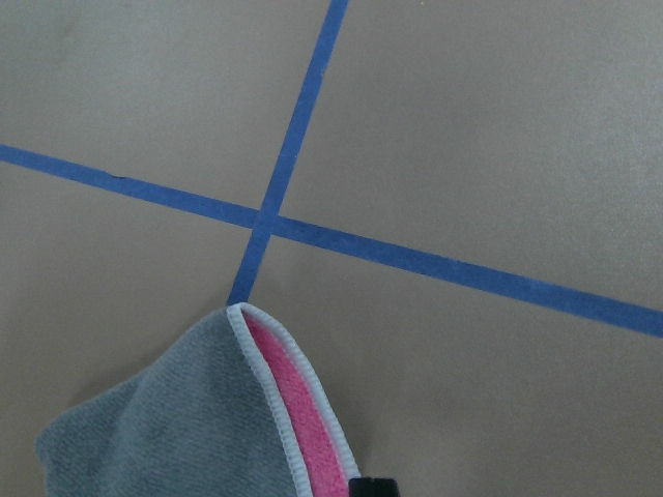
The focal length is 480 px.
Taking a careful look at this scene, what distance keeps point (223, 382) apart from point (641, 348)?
0.164 metres

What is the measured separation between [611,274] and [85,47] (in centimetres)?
31.3

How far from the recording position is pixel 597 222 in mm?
197

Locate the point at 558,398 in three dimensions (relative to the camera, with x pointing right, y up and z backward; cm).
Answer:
(8.8, -5.9, -18.5)

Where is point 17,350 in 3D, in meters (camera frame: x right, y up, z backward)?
(-0.166, -0.055, -0.251)

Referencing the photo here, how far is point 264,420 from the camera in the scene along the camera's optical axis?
0.189 meters

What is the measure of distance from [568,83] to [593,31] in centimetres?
2.8

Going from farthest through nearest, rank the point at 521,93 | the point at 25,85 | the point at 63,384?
the point at 25,85 → the point at 63,384 → the point at 521,93

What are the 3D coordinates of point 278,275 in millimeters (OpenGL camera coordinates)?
(-25, -14, -225)

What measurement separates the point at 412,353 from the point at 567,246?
0.078m

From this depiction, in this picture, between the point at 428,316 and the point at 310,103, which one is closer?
the point at 428,316

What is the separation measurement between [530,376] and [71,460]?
19.4cm

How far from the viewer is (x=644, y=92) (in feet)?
0.675

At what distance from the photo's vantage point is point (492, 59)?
226 mm

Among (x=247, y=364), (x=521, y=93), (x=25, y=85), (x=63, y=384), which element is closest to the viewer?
(x=247, y=364)

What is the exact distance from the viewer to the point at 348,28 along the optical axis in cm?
25.0

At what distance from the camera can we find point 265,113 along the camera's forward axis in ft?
0.818

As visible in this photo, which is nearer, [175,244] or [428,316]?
[428,316]

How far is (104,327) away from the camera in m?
0.241

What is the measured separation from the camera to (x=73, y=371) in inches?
9.43

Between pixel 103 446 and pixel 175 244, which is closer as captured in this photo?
pixel 103 446

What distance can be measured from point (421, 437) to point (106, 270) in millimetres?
176

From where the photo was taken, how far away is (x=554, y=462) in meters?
0.180
